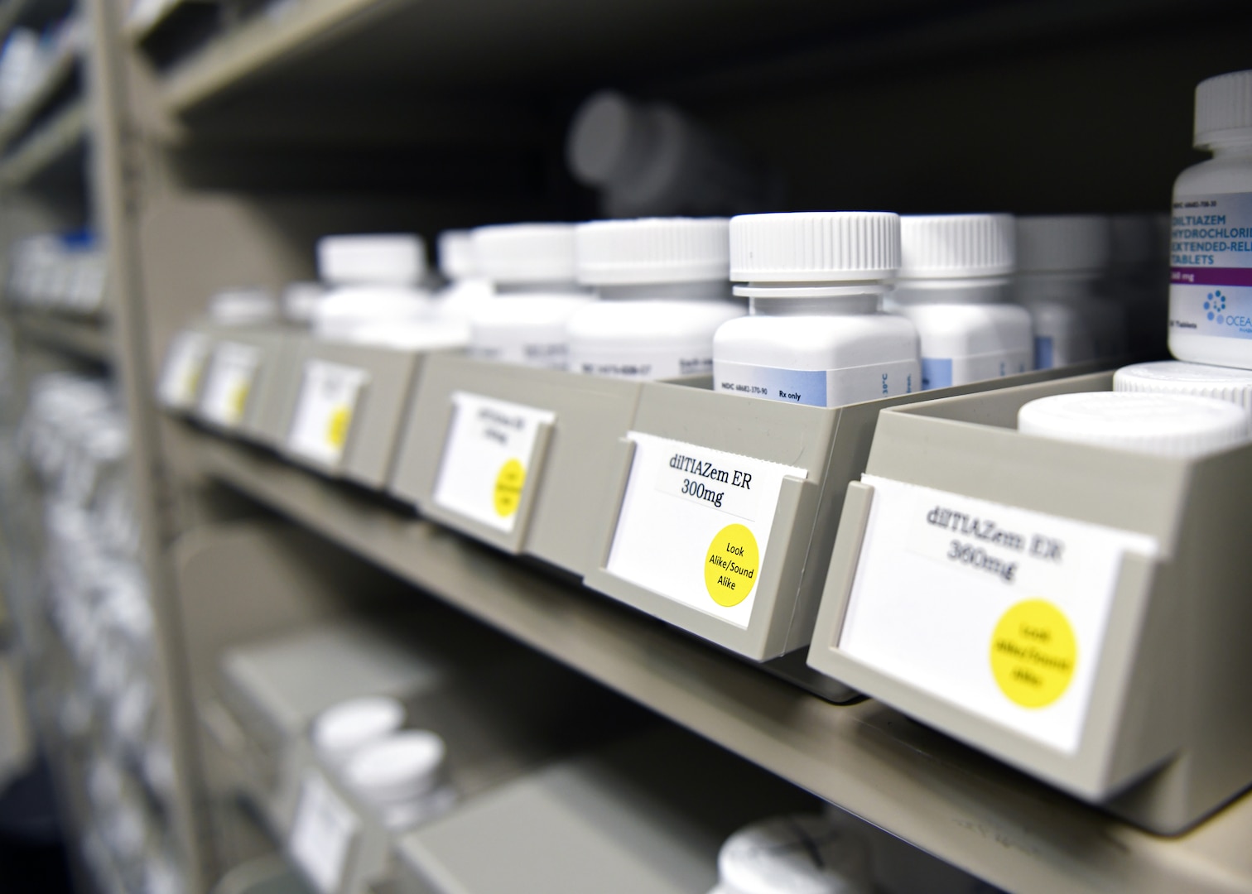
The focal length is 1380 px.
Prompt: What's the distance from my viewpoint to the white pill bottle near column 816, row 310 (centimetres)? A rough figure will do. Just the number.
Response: 32

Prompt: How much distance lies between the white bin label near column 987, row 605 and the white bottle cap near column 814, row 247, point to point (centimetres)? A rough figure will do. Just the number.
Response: 10

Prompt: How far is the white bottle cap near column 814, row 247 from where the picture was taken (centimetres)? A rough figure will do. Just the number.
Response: 32

